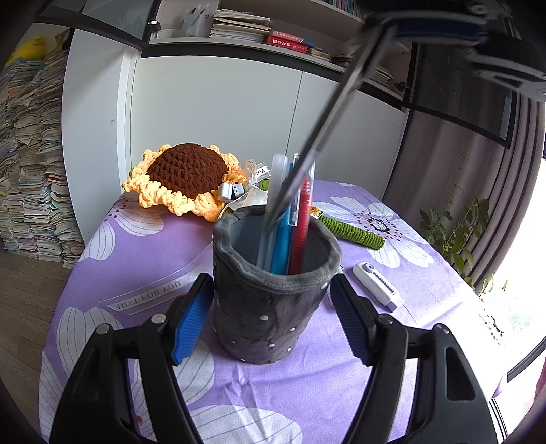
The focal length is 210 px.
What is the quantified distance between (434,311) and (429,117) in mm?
878

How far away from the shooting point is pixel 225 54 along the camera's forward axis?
460 millimetres

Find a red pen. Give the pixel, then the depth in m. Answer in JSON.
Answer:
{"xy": [302, 225], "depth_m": 0.125}

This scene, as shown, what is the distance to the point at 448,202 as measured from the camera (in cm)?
55.6

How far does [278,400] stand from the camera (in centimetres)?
10.9

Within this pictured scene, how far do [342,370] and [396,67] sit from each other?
1.127m

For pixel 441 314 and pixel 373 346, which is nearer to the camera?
pixel 373 346

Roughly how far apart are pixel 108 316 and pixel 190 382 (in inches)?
3.67

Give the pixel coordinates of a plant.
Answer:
(458,243)

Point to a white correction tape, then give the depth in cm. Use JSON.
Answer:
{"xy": [377, 287], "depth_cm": 21.2}

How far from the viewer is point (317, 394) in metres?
0.115

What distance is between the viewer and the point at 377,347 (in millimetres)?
62

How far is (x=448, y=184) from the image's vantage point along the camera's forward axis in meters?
0.601

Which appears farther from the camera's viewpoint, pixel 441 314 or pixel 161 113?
pixel 161 113

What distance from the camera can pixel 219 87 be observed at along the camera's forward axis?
1.659 feet

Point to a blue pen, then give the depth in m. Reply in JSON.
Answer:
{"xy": [281, 246], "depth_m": 0.127}

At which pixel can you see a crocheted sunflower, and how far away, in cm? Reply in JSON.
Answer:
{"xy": [186, 178], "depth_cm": 26.4}

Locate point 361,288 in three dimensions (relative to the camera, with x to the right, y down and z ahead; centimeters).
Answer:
(10.3, 7.7, 22.4)

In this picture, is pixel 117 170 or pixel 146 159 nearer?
pixel 146 159

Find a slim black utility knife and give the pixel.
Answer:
[327, 119]

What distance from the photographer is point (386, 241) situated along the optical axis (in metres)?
0.331

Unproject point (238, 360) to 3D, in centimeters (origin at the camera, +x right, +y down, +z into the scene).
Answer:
(-2.7, 10.4, 13.3)
